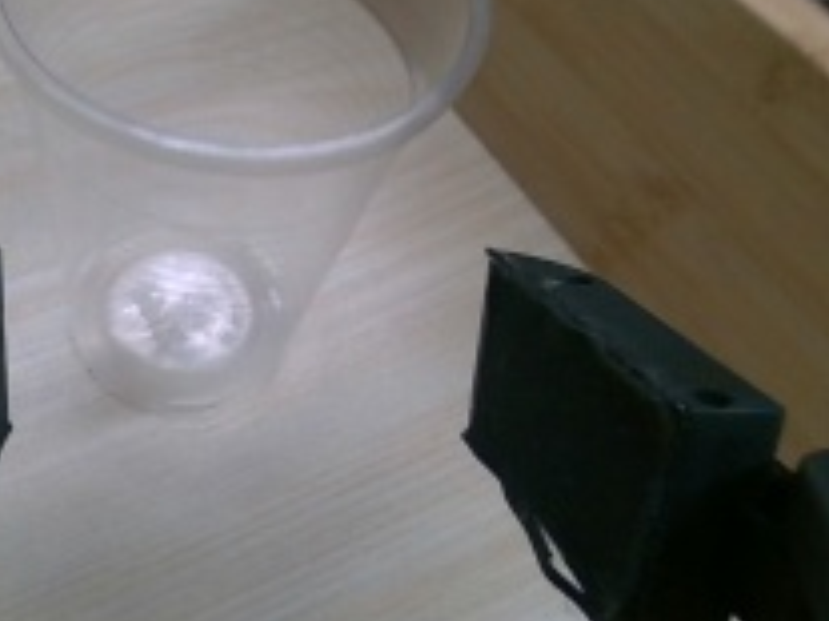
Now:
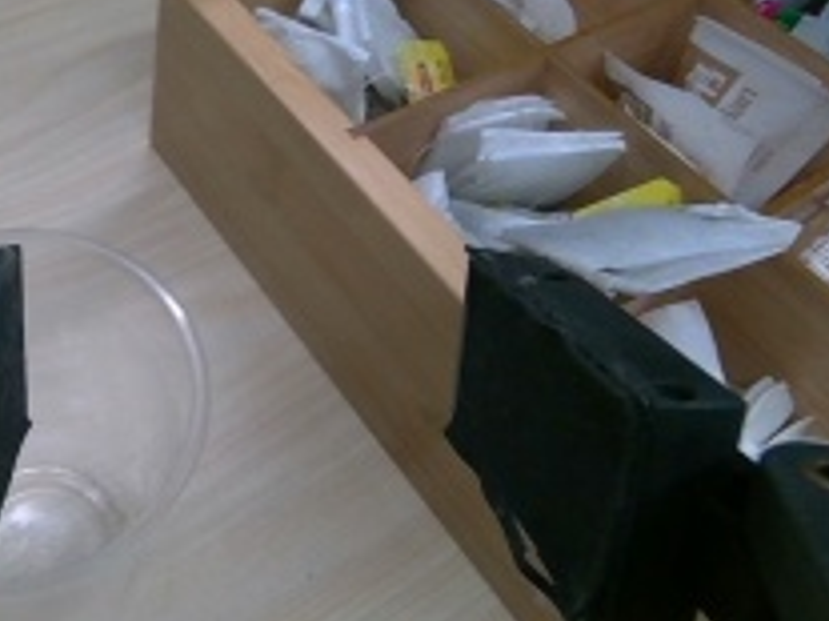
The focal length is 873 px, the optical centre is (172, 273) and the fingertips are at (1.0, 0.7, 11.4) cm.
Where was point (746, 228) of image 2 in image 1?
out of view
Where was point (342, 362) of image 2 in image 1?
[535, 151]
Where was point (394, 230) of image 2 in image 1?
out of view
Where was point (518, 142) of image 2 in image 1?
out of view
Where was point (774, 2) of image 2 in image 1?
out of view
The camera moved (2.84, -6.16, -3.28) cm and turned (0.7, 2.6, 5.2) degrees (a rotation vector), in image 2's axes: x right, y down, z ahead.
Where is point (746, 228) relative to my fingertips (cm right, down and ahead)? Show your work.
In image 1: out of view, so can't triangulate
Depth by eye ≈ 19.3 cm
Right of the camera = (x − centre x) × depth / focal length = (746 − 172) × 19.3 / 873 = 12.7 cm
Down from the camera = (y − centre y) × depth / focal length = (228 − 273) × 19.3 / 873 = -1.0 cm
Offset = (right, down, depth) − fingertips = (12.7, -1.0, 19.3) − (1.0, 0.7, 11.4) = (11.7, -1.7, 7.9) cm
Between the fingers? no
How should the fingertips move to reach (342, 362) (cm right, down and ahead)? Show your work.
In image 1: (535, 151)
Lens distortion: small
Corrected for the turn = (535, 151) rotated by (-0.7, -2.6, -5.2) degrees = (477, 134)
Shift in y = 134 − 362 = -228 px
Pixels from centre = 134 − 273 = -139 px
Depth = (focal length × move down − pixels from centre × move ahead) / shift = (873 × (-6.16) − (-139) × (-3.28)) / (-228) = (-5377.68 − 455.92) / (-228) = -5833.6 / (-228) = 25.6 cm
Right of the camera = (x − centre x) × depth / focal length = (342 − 172) × 25.6 / 873 = 5.0 cm
Down from the camera = (y − centre y) × depth / focal length = (362 − 273) × 25.6 / 873 = 2.6 cm
Offset = (right, down, depth) − fingertips = (5.0, 2.6, 25.6) − (1.0, 0.7, 11.4) = (4.0, 1.9, 14.2) cm
Between the fingers? no
